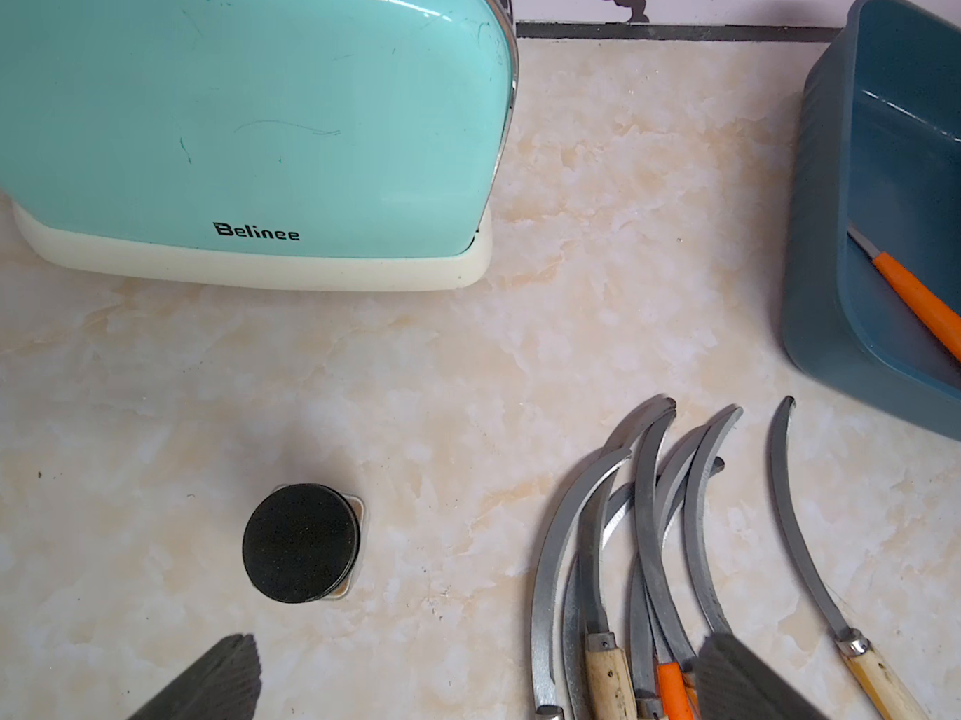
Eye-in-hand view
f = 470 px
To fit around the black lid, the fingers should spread 4.2 centimetres.
